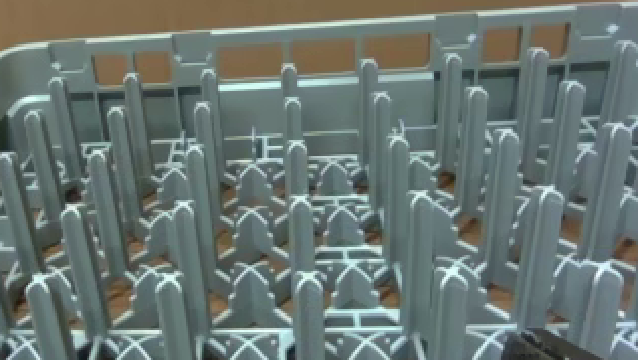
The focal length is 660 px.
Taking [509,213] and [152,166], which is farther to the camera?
[152,166]

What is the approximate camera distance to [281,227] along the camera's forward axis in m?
0.407

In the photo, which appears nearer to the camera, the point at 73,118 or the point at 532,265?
the point at 532,265

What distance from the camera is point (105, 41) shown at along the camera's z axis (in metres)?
0.454

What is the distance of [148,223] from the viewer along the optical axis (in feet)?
1.375

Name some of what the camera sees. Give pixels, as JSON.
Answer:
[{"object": "grey dish rack", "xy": [317, 263]}]

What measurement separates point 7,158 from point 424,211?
22.8 cm

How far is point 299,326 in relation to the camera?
263 mm

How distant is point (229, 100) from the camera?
0.479m

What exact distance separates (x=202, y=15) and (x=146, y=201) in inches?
7.98

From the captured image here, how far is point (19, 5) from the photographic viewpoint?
1.840 feet

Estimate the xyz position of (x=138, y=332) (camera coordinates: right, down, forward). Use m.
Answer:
(-0.089, 0.075, 0.319)

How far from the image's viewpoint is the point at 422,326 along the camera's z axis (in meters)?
0.336

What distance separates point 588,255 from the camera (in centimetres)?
39.6

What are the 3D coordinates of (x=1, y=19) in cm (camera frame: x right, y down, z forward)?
(-30.0, -15.1, 56.7)

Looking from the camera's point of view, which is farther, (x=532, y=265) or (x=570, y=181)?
(x=570, y=181)

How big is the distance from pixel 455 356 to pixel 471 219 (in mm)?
185

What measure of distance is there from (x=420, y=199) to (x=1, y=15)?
0.457 metres
